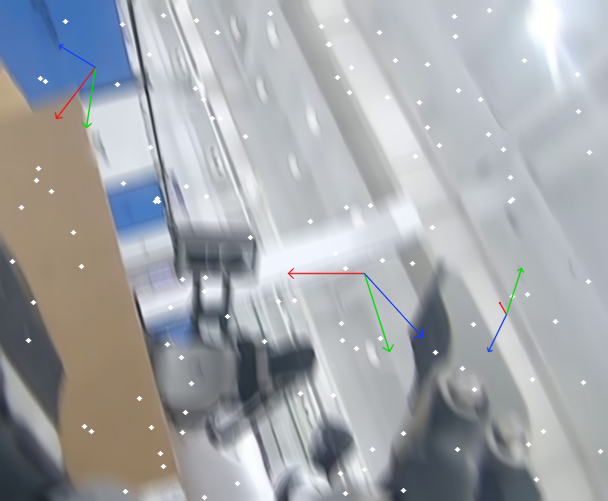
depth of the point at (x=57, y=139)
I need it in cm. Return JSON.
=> {"estimate_cm": 23.5}
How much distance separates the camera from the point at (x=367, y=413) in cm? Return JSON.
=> {"estimate_cm": 630.1}
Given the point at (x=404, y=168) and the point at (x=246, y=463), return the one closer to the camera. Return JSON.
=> {"estimate": "point at (x=246, y=463)"}
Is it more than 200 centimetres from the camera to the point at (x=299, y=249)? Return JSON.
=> {"estimate": true}
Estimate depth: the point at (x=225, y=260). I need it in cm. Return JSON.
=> {"estimate_cm": 33.4}
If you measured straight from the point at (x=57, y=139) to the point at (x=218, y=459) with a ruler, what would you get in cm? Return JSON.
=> {"estimate_cm": 31.3}
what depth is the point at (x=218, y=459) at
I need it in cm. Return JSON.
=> {"estimate_cm": 38.4}
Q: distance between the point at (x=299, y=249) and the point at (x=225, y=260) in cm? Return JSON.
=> {"estimate_cm": 460.0}
